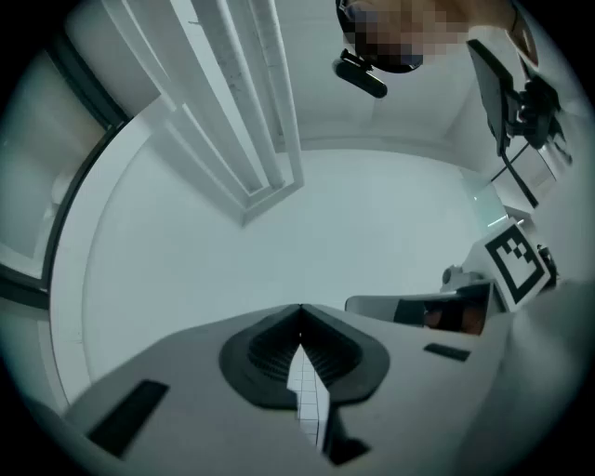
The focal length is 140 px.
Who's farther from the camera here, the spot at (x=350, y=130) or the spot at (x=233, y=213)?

spot at (x=350, y=130)

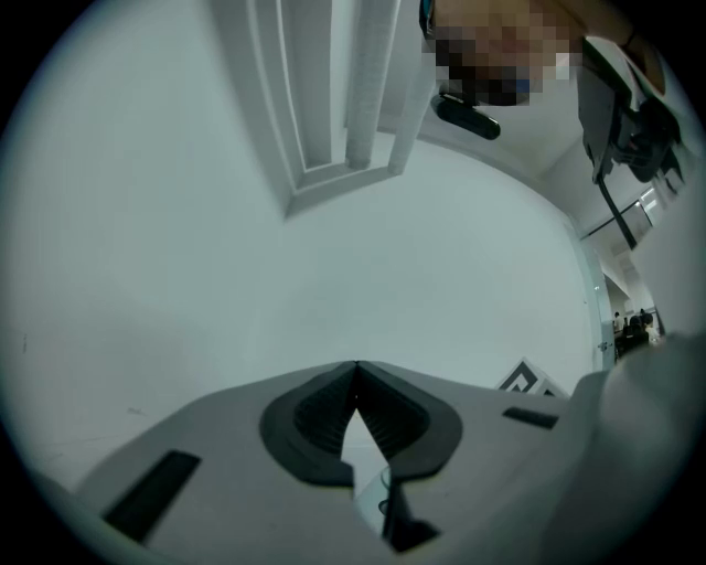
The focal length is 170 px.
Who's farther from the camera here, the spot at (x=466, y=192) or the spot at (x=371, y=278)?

spot at (x=466, y=192)

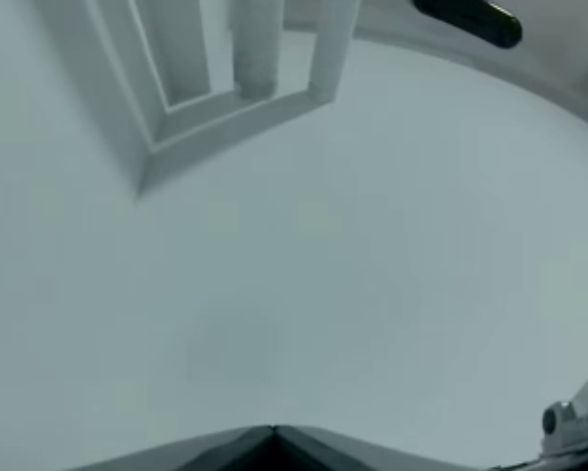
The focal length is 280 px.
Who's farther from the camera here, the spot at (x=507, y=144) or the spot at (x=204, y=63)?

spot at (x=507, y=144)

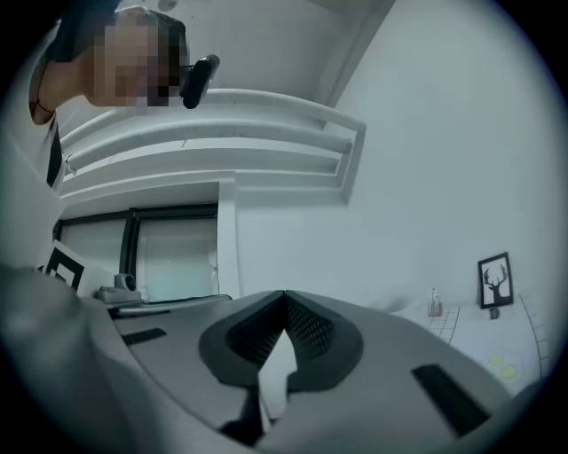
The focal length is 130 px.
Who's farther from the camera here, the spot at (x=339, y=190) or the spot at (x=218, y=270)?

spot at (x=339, y=190)

